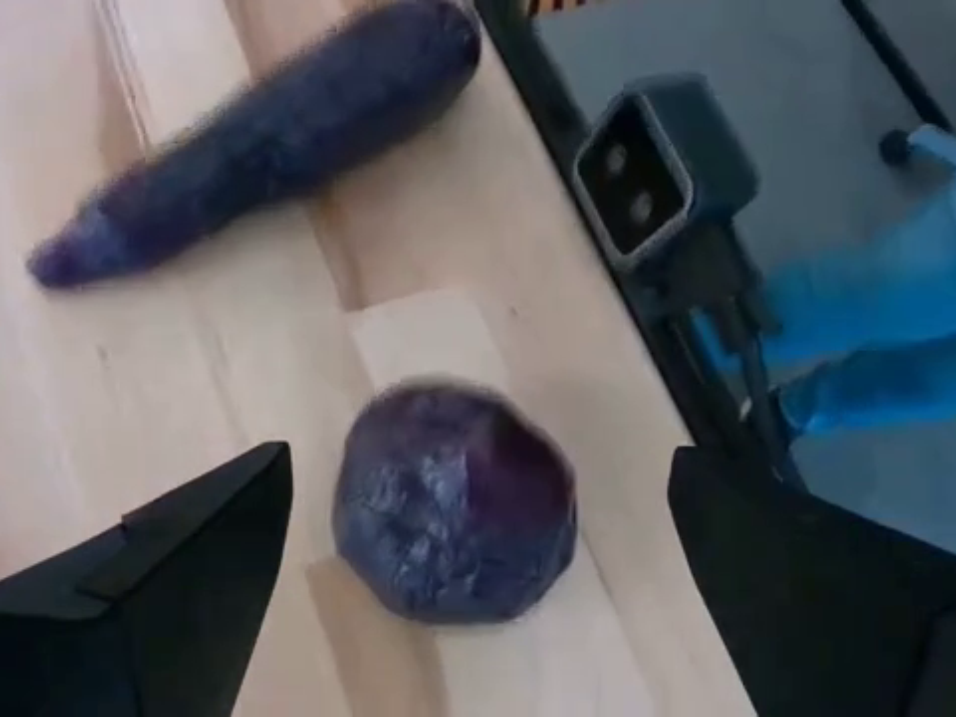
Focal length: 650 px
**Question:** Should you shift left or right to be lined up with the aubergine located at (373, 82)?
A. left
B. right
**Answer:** A

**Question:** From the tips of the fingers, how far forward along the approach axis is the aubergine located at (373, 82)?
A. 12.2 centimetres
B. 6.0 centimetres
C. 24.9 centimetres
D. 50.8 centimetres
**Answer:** A

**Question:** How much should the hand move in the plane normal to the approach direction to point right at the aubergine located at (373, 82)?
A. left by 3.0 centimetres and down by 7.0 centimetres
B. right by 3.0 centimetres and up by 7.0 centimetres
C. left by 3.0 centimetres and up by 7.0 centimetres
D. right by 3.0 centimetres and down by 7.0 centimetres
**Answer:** C

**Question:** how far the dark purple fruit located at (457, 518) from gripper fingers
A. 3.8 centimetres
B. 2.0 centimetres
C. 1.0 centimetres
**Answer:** A

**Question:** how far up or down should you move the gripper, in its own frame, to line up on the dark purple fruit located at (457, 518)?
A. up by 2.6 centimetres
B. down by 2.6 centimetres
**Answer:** B

